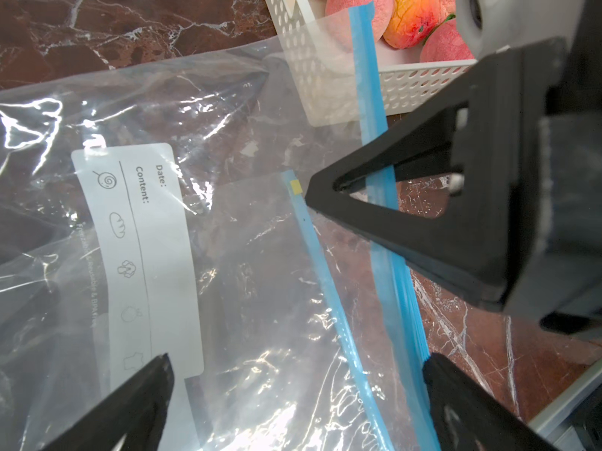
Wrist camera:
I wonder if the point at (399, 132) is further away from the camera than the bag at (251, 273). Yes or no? No
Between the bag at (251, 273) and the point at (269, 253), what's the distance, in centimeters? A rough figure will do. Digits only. 2
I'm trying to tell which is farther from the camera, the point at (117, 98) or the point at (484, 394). point at (117, 98)
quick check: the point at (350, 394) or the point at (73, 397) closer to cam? point at (73, 397)
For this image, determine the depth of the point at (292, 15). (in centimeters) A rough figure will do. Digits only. 25
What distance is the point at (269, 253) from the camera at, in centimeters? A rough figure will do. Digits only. 23
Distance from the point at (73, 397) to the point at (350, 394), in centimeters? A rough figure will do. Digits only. 20
